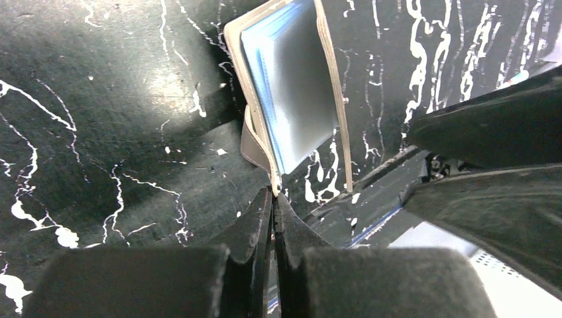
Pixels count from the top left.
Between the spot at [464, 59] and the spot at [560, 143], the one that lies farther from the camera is the spot at [464, 59].
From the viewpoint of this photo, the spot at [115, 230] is 7 inches away.
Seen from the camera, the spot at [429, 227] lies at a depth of 17 inches.
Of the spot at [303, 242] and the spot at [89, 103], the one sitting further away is the spot at [89, 103].
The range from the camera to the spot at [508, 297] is 22 inches.
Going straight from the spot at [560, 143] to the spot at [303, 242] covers 4 inches.
